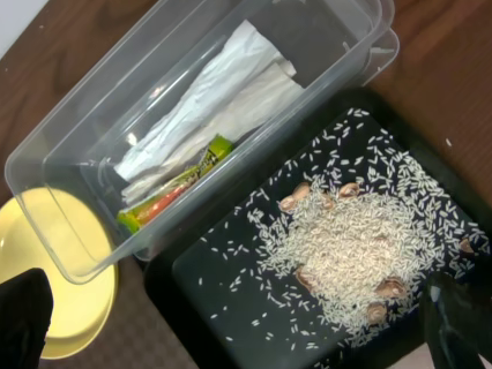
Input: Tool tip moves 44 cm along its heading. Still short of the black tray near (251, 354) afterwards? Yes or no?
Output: no
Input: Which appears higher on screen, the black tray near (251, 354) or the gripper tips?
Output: The gripper tips are higher in the picture.
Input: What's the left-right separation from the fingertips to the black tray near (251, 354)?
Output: About 1.8 cm right, I think.
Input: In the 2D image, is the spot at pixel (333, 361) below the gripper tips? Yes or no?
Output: Yes.
